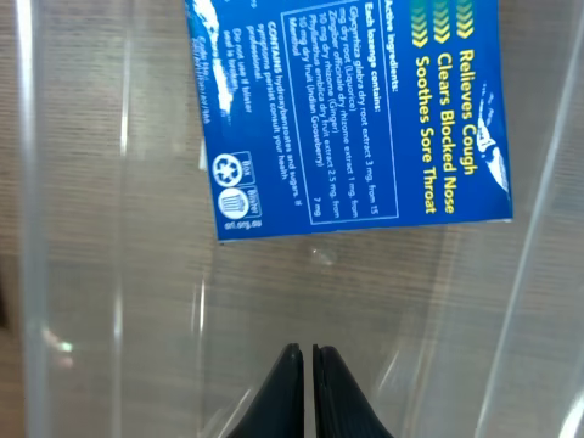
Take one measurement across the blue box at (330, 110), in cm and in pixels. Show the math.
Real size ≈ 7.7 cm
Opposite edges: (202, 120), (501, 98)
Size in pixels = √((501 - 202)² + (120 - 98)²) = 300 px
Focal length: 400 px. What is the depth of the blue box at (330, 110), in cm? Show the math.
Distance = focal length · real size / size in pixels = 400 · 7.7 / 300 = 10.3 cm
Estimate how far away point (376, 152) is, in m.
0.103
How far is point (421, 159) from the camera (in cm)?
10.2
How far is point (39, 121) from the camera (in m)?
0.194
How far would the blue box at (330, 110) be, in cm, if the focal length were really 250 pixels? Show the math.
Distance = focal length · real size / size in pixels = 250 · 7.7 / 300 = 6.4 cm
